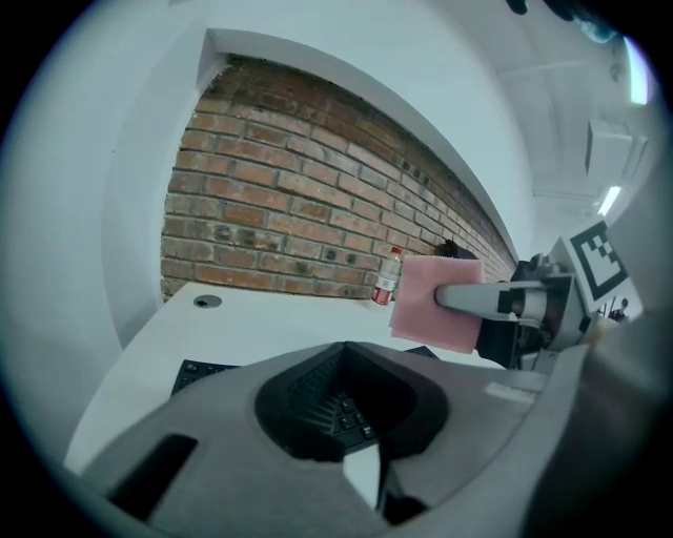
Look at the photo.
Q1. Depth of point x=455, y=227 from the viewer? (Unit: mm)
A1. 776mm.

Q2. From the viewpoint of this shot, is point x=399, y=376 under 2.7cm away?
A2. no

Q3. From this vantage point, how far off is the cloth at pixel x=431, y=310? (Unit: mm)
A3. It's about 158mm away.

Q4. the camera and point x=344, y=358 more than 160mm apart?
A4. no

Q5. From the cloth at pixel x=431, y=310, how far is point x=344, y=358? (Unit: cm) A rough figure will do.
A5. Roughly 11cm.

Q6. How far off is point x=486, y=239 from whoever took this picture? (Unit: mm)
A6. 1028mm, roughly.

